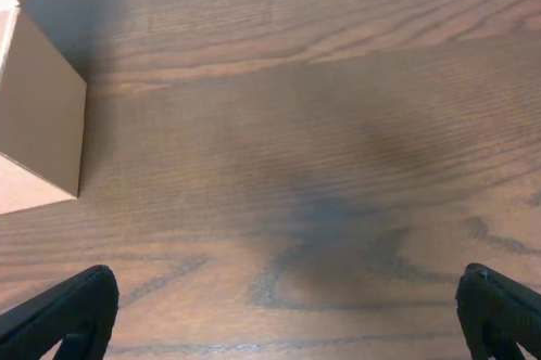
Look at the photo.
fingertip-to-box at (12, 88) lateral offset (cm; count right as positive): -20.0
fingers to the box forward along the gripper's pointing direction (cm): 18.2
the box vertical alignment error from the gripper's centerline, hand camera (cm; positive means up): 1.5
